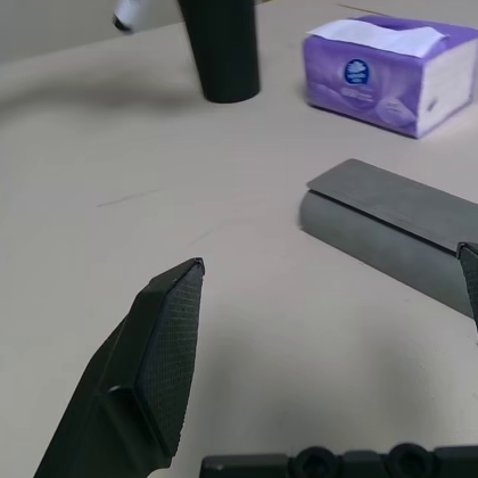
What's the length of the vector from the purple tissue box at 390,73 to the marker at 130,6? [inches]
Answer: 7.6 in.
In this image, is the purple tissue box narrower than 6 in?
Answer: Yep.
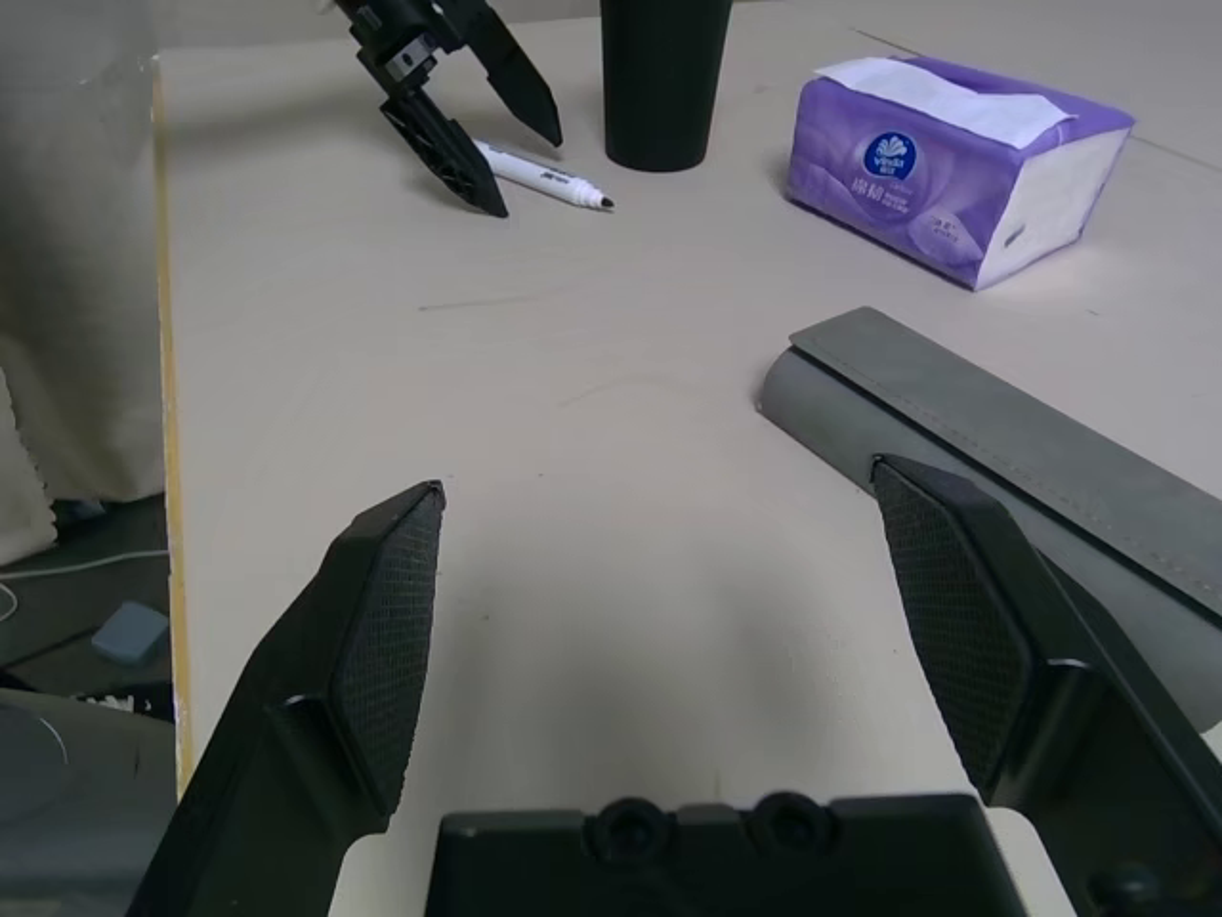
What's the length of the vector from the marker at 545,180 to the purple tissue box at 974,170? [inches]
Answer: 8.4 in.
